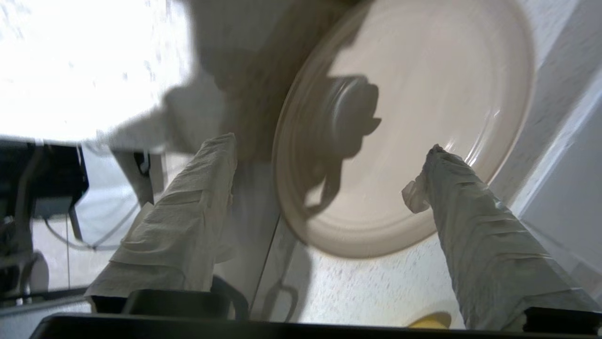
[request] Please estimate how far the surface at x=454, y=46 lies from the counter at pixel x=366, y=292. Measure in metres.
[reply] Roughly 0.243 m.
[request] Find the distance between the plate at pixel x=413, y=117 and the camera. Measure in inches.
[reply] Roughly 8.8 in.
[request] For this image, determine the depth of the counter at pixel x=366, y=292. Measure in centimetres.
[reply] Roughly 31.8 cm.
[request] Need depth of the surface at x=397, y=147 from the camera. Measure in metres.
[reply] Roughly 0.233 m.
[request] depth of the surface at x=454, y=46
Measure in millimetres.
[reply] Roughly 205 mm.
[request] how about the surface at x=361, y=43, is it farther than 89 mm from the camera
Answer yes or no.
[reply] Yes.
